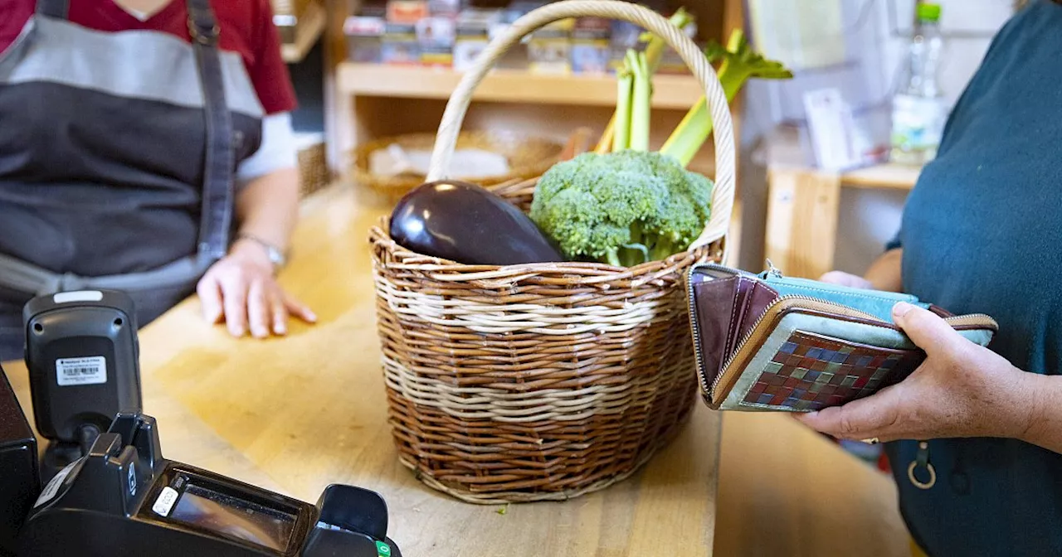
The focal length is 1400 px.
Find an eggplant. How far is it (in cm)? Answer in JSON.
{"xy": [469, 227], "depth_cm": 94.4}
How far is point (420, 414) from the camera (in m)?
0.970
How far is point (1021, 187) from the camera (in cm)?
104.4
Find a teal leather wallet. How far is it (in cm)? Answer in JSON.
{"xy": [802, 340], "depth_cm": 86.0}
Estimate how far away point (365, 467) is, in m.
1.018
